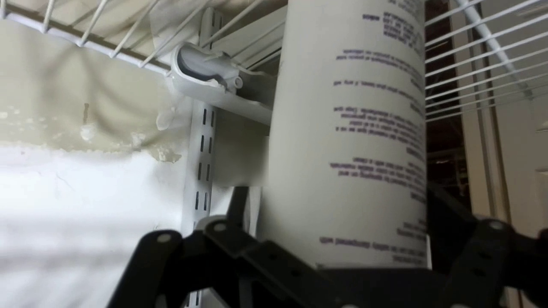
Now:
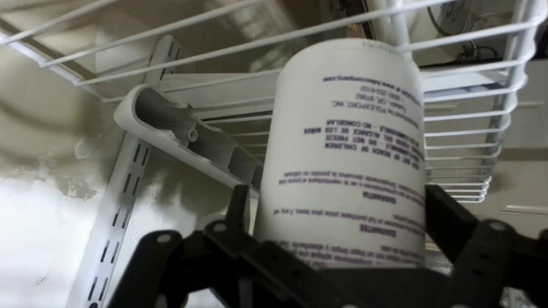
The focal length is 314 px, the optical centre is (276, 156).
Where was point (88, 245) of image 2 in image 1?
[184, 198]
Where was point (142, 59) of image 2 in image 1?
[192, 34]
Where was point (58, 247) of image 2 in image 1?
[162, 201]
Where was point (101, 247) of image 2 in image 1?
[194, 198]
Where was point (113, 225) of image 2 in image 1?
[199, 179]
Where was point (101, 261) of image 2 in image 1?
[196, 209]
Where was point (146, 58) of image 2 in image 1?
[195, 33]
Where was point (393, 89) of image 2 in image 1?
out of view
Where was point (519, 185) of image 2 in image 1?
out of view
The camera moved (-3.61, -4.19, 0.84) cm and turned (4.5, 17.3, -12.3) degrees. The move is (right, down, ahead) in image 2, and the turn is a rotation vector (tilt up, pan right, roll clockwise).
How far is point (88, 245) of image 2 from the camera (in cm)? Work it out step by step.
Same point in image 1: (184, 198)
Lens distortion: small
Corrected for the turn = (184, 198) rotated by (-4.5, -17.3, 12.3) degrees = (54, 197)
Parallax in y = 197 - 245 = -48 px
Pixels from centre = 197 - 156 = 41 px
Depth = (focal length * move down - pixels from centre * move ahead) / parallax = (314 * (-4.19) - 41 * 0.84) / (-48) = (-1315.66 - 34.44) / (-48) = -1350.1 / (-48) = 28.1 cm
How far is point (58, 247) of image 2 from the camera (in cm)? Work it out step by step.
Same point in image 1: (162, 201)
Lens distortion: small
Corrected for the turn = (162, 201) rotated by (-4.5, -17.3, 12.3) degrees = (23, 195)
Parallax in y = 195 - 247 = -52 px
Pixels from centre = 195 - 156 = 39 px
Depth = (focal length * move down - pixels from centre * move ahead) / parallax = (314 * (-4.19) - 39 * 0.84) / (-52) = (-1315.66 - 32.76) / (-52) = -1348.42 / (-52) = 25.9 cm
